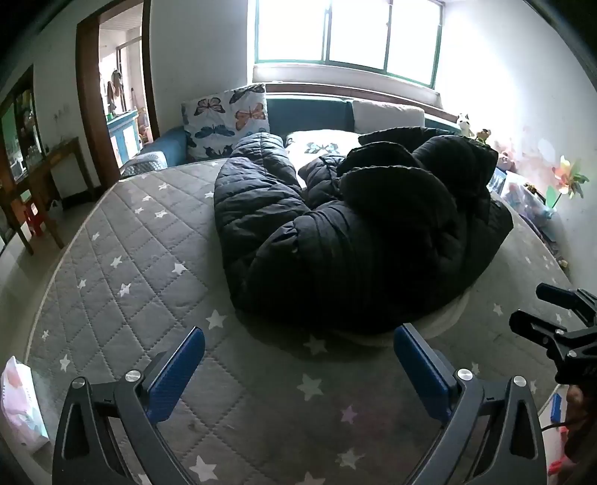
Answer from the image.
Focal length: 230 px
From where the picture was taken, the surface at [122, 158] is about 239.2 centimetres away.
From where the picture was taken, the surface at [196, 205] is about 40.8 centimetres away.
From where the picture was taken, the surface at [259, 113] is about 144.9 centimetres away.
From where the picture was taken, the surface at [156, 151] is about 109.1 centimetres away.
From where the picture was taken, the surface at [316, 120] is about 162.3 centimetres away.
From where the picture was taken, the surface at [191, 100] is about 131.6 centimetres away.
